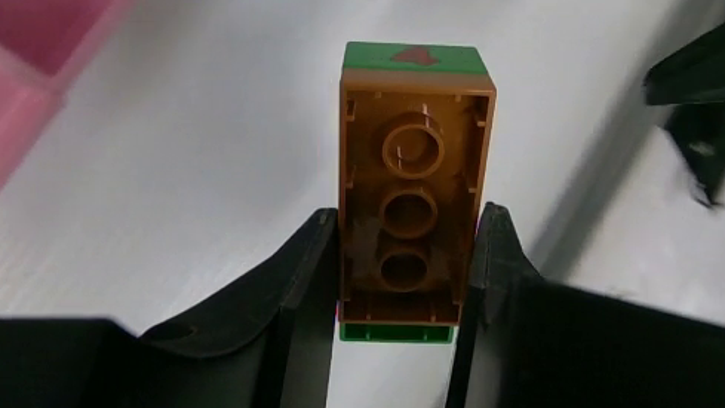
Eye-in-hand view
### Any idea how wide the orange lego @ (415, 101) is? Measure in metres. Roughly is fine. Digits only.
0.03

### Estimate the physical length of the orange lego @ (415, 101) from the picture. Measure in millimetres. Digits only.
68

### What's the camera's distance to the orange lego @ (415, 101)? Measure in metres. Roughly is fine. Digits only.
0.12

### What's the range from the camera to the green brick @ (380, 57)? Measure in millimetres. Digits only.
133

